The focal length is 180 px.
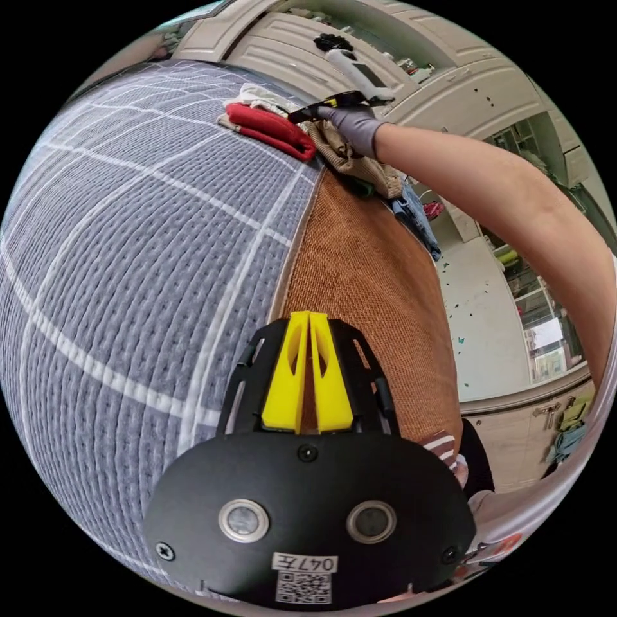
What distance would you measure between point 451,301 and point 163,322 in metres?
2.704

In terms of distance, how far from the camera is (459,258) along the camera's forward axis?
1956 mm

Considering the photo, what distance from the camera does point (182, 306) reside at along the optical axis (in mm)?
172

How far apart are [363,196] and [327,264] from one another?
466mm

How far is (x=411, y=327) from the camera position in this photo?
19.19 inches

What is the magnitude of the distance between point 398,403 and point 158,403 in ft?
1.381

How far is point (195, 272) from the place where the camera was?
192mm

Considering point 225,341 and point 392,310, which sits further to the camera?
point 392,310

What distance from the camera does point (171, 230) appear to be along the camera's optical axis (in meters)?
0.185

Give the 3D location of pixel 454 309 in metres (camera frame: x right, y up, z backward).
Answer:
(1.850, 0.067, -1.889)

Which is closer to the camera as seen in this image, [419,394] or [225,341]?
[225,341]

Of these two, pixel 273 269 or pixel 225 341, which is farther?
pixel 273 269

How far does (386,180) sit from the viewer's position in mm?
700

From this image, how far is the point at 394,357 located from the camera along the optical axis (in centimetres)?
38.5

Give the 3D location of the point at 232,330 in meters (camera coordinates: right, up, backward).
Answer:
(-0.091, -0.019, -0.199)

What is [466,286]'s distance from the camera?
71.12 inches

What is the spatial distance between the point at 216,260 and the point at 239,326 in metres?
0.094

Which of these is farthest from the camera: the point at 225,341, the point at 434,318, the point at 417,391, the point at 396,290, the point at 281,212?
the point at 434,318

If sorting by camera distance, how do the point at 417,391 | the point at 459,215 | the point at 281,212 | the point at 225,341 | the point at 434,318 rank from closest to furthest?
the point at 225,341 < the point at 281,212 < the point at 417,391 < the point at 434,318 < the point at 459,215

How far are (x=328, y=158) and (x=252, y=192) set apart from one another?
371 mm

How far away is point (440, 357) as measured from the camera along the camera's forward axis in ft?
1.967

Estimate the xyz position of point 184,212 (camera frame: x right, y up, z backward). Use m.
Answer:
(-0.185, 0.150, -0.203)

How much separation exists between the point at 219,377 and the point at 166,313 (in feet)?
0.298
